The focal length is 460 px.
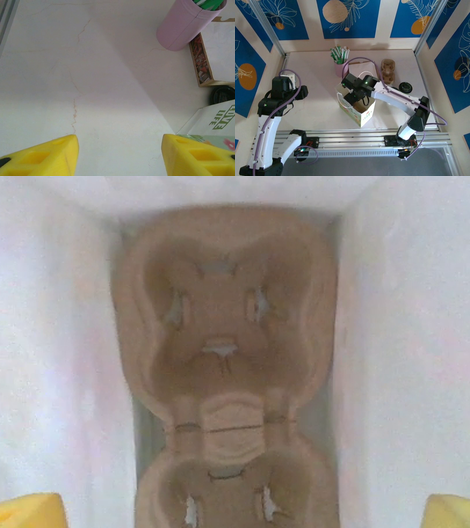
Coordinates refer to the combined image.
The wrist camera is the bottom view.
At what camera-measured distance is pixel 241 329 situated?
0.874 feet

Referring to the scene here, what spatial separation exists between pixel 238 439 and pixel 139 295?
88 millimetres

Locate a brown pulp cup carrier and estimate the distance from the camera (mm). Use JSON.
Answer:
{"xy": [228, 425], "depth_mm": 231}

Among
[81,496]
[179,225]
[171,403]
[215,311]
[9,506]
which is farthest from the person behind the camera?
[215,311]

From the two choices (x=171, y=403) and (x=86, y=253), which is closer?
(x=86, y=253)

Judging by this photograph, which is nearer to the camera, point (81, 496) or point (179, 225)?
point (81, 496)

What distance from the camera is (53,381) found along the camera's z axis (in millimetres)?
146

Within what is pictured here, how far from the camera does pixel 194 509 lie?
0.898ft

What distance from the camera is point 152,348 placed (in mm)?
215

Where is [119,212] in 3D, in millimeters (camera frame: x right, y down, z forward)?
(-46, -56, 183)

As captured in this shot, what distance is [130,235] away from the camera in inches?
8.16

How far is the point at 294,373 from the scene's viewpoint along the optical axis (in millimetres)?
238

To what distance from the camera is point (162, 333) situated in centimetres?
21.9

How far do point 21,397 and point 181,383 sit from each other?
0.369ft

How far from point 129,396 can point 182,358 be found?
4.0 cm

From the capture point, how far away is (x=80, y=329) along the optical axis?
167 millimetres

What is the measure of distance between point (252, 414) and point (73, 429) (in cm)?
9.8

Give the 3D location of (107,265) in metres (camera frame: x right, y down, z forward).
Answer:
(-0.054, -0.036, 0.193)
